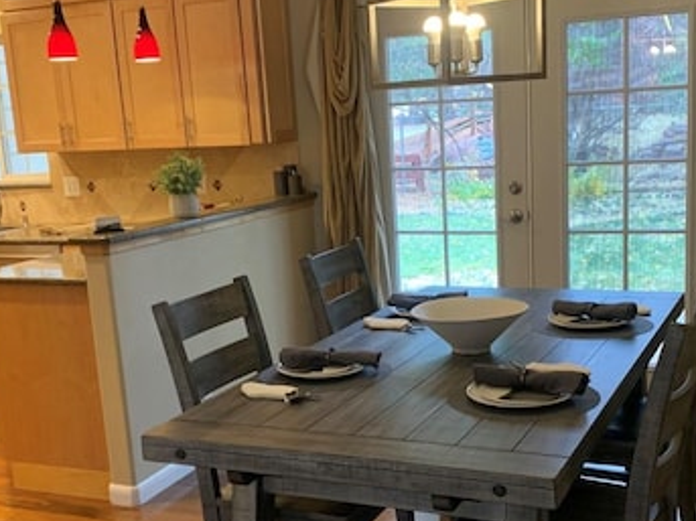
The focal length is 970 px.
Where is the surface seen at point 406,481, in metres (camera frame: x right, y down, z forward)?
(0.12, 0.47, 2.00)

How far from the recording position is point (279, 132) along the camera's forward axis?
5101mm

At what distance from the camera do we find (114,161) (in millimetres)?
5916

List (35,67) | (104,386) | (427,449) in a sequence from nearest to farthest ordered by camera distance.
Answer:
(427,449)
(104,386)
(35,67)

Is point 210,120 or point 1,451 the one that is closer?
point 1,451

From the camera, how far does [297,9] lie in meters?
5.15

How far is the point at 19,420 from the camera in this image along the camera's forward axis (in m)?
4.09

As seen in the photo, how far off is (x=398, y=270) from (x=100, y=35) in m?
2.04

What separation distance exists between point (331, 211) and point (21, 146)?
1.97 metres

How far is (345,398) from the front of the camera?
2.46 metres

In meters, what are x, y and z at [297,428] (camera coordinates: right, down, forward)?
(-0.12, 0.40, 2.24)

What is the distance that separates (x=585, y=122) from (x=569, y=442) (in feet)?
9.32

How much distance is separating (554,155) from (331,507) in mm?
2631

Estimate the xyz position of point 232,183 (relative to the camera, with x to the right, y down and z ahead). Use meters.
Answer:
(-0.65, -0.43, 5.51)

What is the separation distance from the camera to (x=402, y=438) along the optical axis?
7.00ft

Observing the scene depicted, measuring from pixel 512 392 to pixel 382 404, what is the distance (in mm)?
323

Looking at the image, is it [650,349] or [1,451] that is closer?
[650,349]

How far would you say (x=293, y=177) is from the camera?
5.21m

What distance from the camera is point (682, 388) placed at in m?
2.25

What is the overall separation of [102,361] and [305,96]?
203 cm

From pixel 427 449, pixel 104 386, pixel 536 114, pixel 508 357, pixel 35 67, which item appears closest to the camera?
pixel 427 449

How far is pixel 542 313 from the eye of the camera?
10.7 ft

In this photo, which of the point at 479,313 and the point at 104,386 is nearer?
the point at 479,313
